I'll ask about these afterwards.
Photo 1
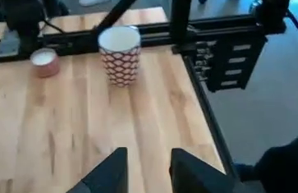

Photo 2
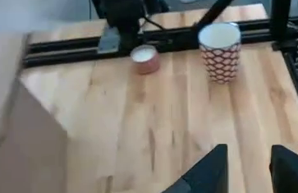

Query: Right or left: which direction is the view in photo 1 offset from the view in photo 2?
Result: right
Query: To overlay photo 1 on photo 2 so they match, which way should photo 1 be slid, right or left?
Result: right
